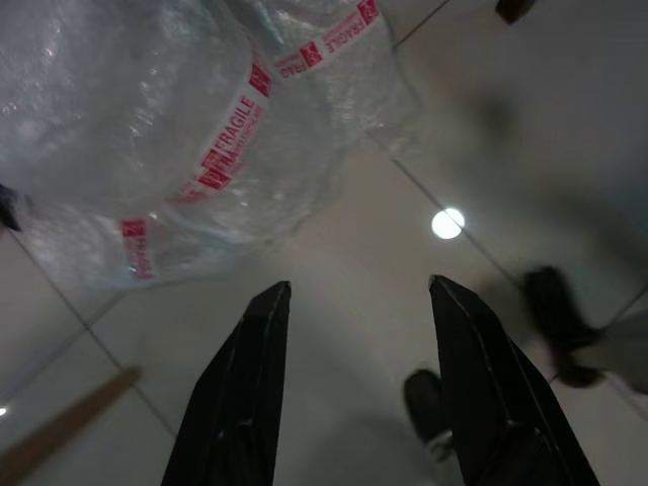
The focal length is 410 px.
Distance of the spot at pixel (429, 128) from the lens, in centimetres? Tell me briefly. 68.1 centimetres.
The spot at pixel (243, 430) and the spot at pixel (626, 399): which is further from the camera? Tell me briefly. The spot at pixel (626, 399), by depth.
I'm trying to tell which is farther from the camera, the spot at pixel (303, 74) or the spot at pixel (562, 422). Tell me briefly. Looks like the spot at pixel (303, 74).
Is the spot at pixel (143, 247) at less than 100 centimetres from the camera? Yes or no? Yes.
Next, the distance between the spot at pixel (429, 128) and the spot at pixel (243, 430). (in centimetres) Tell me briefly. Best guess: 67.4 centimetres.
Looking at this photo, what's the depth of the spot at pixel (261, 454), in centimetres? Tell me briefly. Roughly 7.6 centimetres from the viewpoint.
